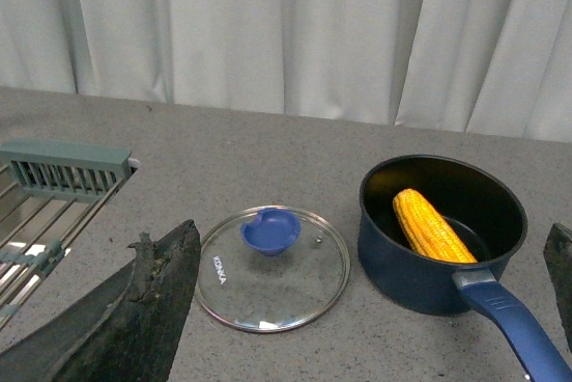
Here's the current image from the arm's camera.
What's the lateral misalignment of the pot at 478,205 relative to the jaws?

right 6.4 in

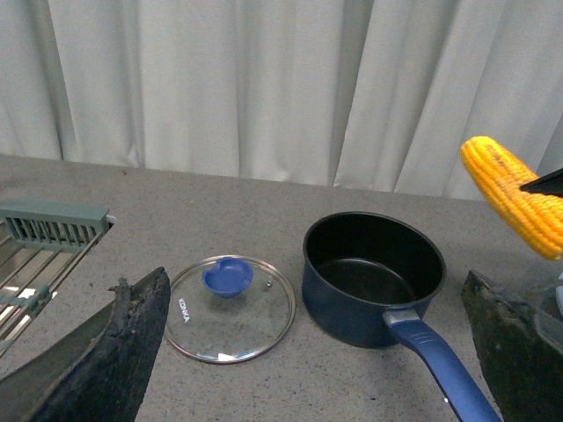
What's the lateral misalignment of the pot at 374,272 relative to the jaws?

right 4.9 in

